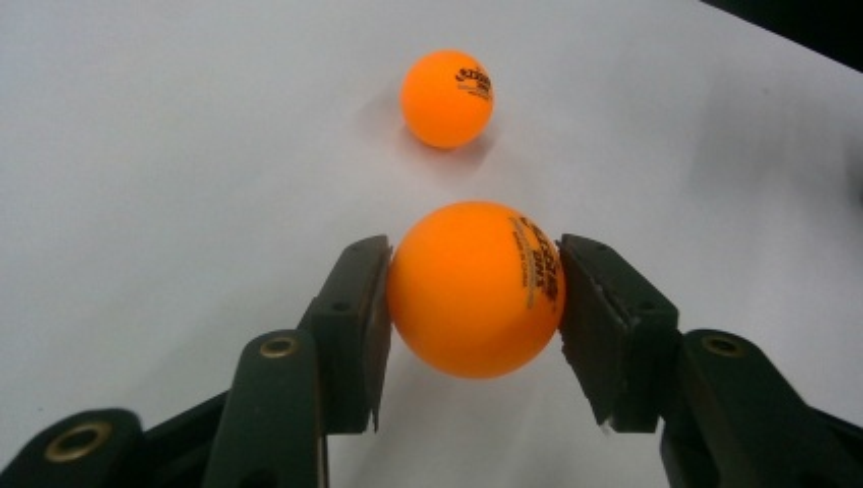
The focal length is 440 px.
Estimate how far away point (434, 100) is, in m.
0.175
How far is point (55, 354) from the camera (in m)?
0.130
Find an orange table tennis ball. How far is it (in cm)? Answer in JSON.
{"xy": [475, 279], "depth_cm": 7.4}
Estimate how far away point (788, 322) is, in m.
0.186
